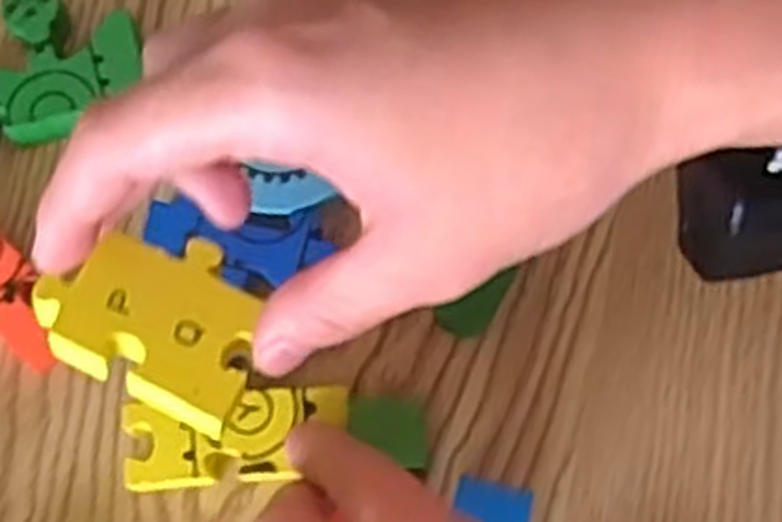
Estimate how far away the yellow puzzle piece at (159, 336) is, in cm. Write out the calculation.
Endpoints: (39, 280), (248, 387)
Real size ≈ 5.8 cm
Apparent size = sqrt((248 - 39)^2 + (387 - 280)^2) = 235 px
Focal length ≈ 1170 px
Depth = focal length * real size / apparent size = 1170 * 5.8 / 235 = 28.9 cm
